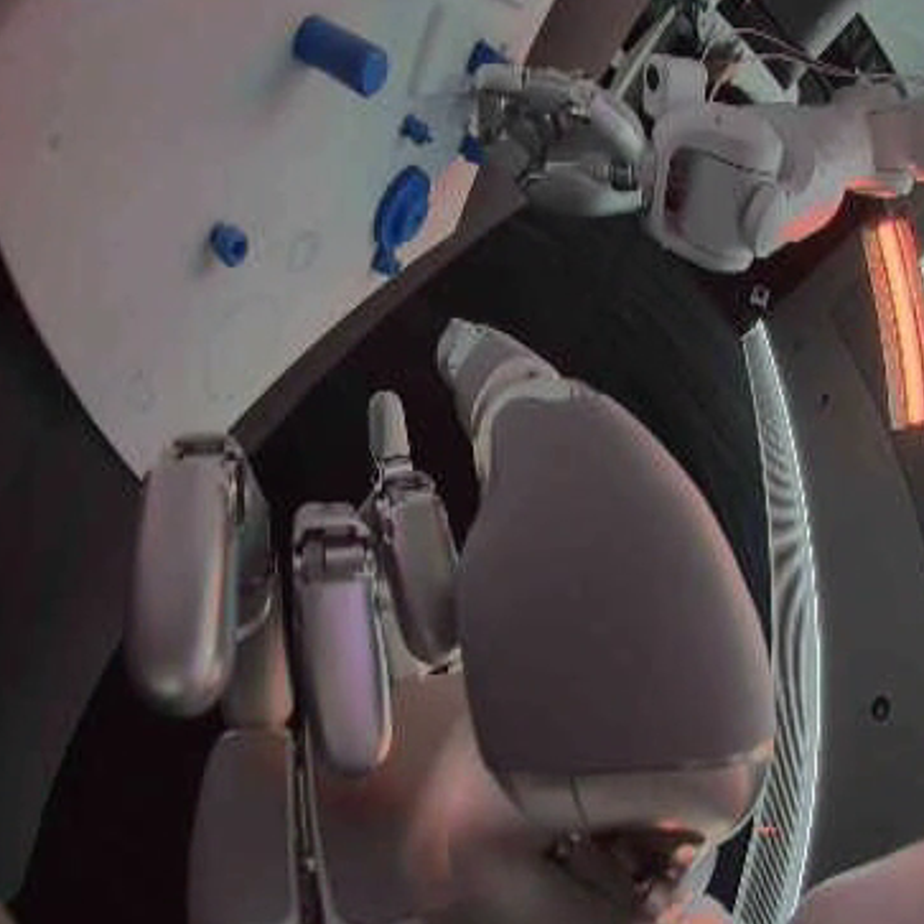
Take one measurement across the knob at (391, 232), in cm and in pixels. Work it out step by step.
True span ≈ 7.6 cm
Edge pixels: (374, 267), (421, 171)
Span in the image = √((421 - 374)² + (267 - 171)²) = 107 px
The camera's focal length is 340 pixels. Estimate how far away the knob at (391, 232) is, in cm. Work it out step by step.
Distance = focal length · true span / span in the image = 340 · 7.6 / 107 = 24.1 cm
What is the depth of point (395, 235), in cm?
24.8
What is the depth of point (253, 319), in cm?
17.3
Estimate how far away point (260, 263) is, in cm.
15.1
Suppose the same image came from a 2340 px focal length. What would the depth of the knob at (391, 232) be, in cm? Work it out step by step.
Distance = focal length · true span / span in the image = 2340 · 7.6 / 107 = 166.2 cm
